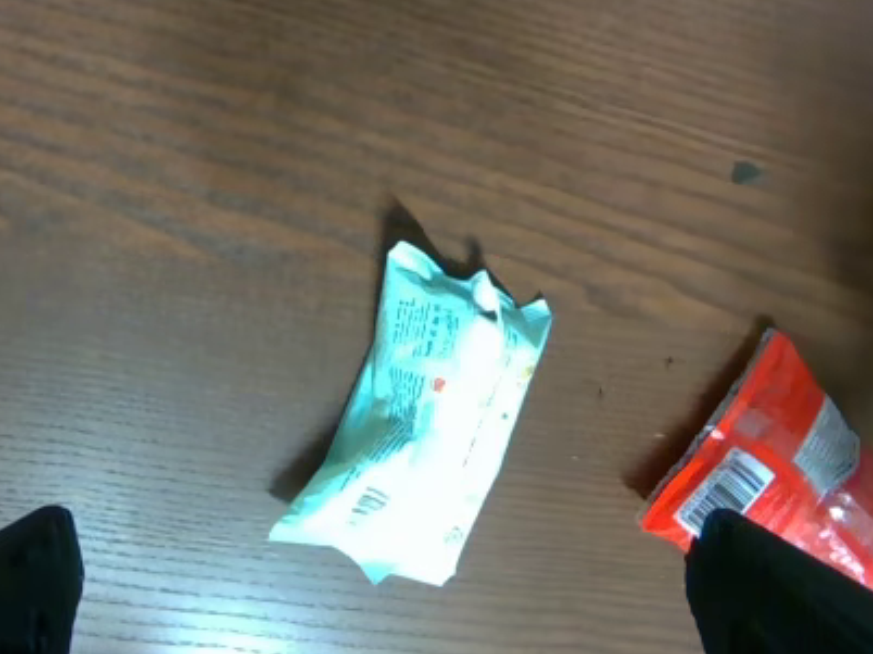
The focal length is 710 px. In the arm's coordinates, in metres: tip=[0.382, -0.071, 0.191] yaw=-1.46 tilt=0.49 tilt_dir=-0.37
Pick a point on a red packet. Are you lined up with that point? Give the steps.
Red packet: pixel (776, 463)
Spot straight below the gripper: (257, 367)
Offset right in the picture ≈ 0.224 m
Offset up in the picture ≈ -0.043 m
Picture right, in the arm's axes = (cos(yaw), sin(yaw)) = (cos(-1.46), sin(-1.46)) = (0.111, -0.994)
Picture up, in the arm's axes = (-sin(yaw), cos(yaw)) = (0.994, 0.111)
Move = offset right × picture right + offset up × picture up = 0.224 × (0.111, -0.994) + (-0.043) × (0.994, 0.111) = (-0.018, -0.227) m
Target = tip + move = (0.382, -0.071) + (-0.018, -0.227) = (0.364, -0.298) m
Distance to move = √((-0.018)² + (-0.227)²) = 0.228 m
Lined up (within 0.02 m)? 0.228 ≥ 0.02, so no
